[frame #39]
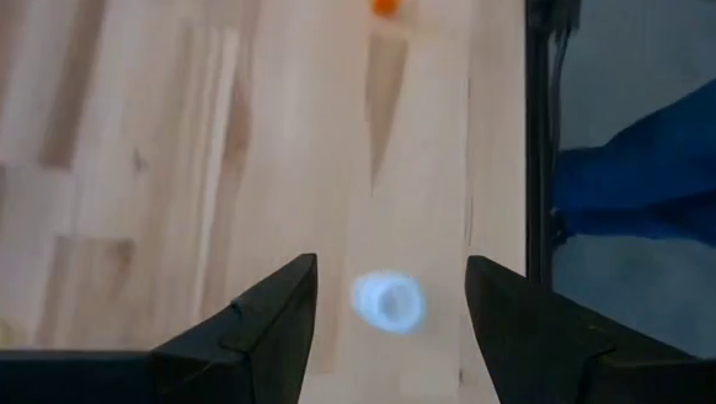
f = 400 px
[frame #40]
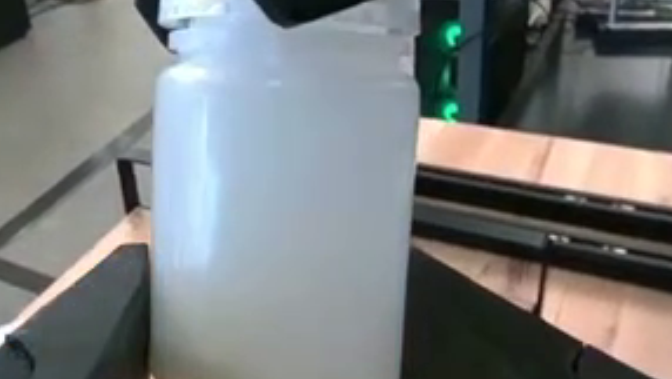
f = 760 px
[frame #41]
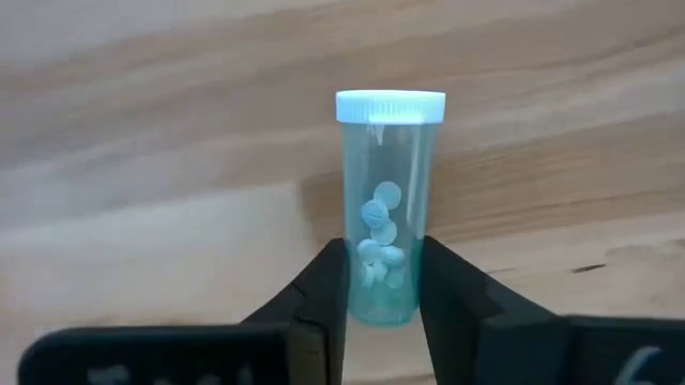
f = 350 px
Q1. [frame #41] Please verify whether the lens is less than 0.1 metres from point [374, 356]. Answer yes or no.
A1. no

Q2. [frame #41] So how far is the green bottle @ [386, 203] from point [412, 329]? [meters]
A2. The green bottle @ [386, 203] and point [412, 329] are 0.068 metres apart.

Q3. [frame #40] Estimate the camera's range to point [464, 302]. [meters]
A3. Measured from the camera, point [464, 302] is 0.089 metres away.

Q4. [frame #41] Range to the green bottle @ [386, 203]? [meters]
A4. In camera coordinates, the green bottle @ [386, 203] has a depth of 0.093 metres.

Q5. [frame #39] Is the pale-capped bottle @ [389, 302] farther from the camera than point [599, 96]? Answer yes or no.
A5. no

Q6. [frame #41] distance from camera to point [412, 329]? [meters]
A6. Point [412, 329] appears at a camera distance of 0.135 metres.

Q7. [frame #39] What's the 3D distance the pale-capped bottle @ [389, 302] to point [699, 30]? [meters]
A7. The estimated distance from point [699, 30] to the pale-capped bottle @ [389, 302] is 1.892 metres.

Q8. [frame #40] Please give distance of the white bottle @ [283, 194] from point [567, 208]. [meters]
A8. Measured point to point, the white bottle @ [283, 194] and point [567, 208] are 0.544 metres apart.

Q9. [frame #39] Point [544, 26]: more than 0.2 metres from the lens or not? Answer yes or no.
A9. yes

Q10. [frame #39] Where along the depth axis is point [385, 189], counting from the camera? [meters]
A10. Point [385, 189] appears at a camera distance of 0.300 metres.

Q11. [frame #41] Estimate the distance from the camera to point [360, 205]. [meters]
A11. The distance between the lens and point [360, 205] is 0.095 metres.

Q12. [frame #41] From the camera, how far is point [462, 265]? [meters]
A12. The camera depth at point [462, 265] is 0.084 metres.

